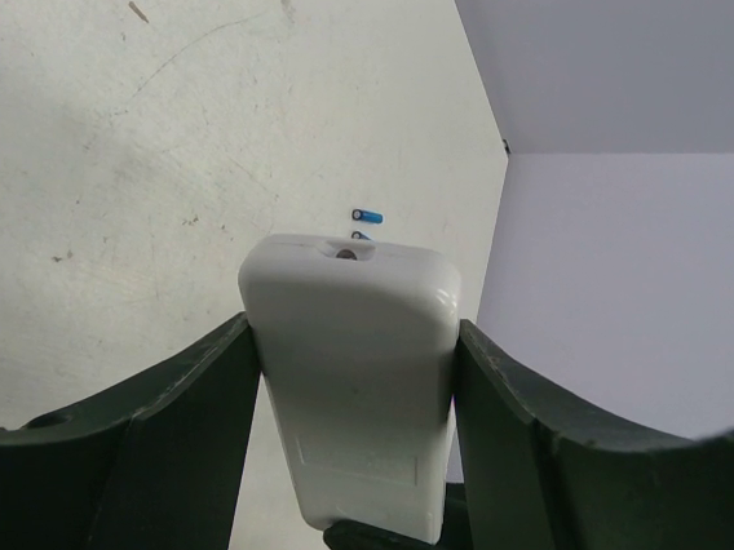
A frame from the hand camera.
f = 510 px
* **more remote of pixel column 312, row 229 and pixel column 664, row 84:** Pixel column 664, row 84.
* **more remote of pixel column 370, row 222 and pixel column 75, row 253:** Pixel column 370, row 222.
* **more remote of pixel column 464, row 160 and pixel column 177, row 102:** Pixel column 464, row 160.
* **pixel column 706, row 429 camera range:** 27.5 in.
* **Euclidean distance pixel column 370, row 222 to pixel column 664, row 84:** 20.5 in.
